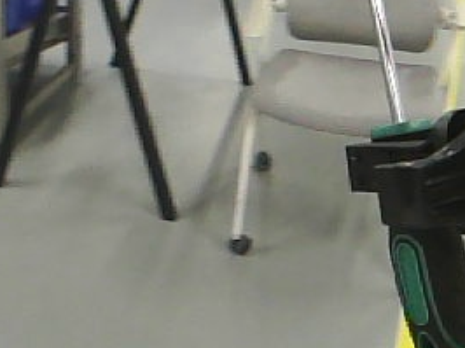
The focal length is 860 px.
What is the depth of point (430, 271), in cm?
36.4
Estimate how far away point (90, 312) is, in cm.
201.3
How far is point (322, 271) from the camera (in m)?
2.16
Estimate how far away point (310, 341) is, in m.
1.97
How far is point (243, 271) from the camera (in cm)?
225.6
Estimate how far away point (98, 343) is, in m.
1.95
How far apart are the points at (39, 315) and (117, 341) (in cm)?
25.1
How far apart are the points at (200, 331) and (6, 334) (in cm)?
45.8
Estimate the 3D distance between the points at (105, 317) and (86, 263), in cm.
21.6
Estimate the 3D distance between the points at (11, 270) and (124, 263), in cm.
29.1
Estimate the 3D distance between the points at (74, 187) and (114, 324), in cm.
67.8
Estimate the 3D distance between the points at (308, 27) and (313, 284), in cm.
72.8
